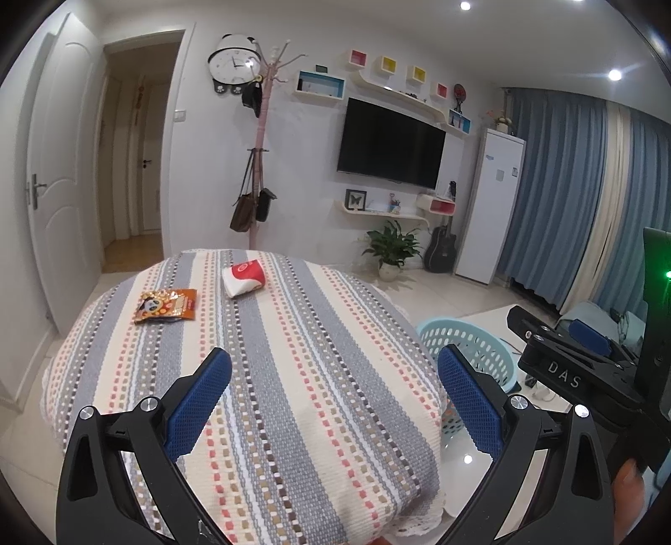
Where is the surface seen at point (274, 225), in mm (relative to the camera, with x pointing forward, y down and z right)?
(1953, -404, -486)

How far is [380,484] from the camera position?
183 millimetres

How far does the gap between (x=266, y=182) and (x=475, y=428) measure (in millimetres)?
1955

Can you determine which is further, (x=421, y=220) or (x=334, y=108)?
(x=421, y=220)

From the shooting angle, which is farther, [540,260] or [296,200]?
[540,260]

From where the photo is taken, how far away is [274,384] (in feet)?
0.919

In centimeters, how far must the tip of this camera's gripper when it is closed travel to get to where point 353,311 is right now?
31.1

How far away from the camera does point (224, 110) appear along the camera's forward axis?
1.403 m

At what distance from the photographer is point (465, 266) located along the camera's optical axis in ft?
8.600

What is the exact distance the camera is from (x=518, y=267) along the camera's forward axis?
2.439 metres

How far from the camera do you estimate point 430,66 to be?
174.4 cm

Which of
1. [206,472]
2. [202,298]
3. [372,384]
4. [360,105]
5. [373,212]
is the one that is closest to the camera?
[206,472]

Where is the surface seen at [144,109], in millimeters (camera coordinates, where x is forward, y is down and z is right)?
(1971, -2050, -2337)

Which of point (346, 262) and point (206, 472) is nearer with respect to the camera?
point (206, 472)

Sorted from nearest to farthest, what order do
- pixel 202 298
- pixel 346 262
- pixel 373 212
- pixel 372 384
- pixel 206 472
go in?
pixel 206 472 → pixel 372 384 → pixel 202 298 → pixel 373 212 → pixel 346 262

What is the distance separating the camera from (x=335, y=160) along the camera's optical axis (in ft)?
6.245

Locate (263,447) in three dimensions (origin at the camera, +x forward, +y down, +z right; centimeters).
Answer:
(20.4, 16.6, -7.0)

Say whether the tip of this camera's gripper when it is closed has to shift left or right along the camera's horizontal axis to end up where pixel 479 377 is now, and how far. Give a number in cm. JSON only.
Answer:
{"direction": "right", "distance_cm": 5.3}

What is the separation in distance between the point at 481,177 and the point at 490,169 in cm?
14.6

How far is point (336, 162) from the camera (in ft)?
6.277

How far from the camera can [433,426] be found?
250 millimetres

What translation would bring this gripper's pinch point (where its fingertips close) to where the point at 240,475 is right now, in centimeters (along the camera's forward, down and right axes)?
(4.0, 14.5, -8.6)

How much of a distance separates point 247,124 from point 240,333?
172.1 cm

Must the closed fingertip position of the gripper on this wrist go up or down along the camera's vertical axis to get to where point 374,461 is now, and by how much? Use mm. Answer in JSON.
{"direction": "down", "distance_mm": 148}

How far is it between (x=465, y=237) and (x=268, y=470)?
2822mm

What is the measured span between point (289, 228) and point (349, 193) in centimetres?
57.2

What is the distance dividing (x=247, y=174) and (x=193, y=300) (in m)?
1.376
